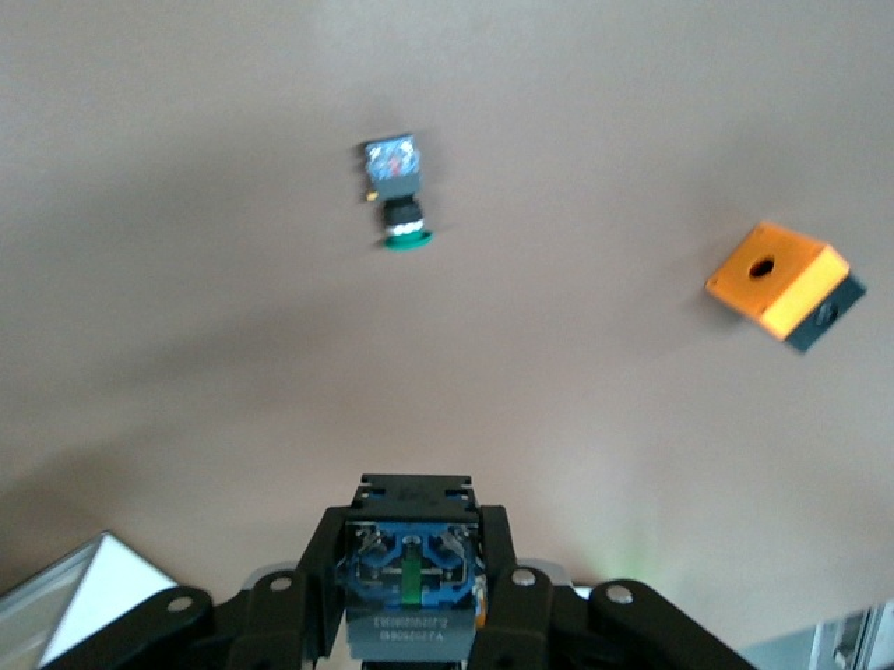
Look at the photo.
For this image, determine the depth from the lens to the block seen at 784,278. Approximately 422 mm.
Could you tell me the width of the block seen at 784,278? 97 mm, roughly.
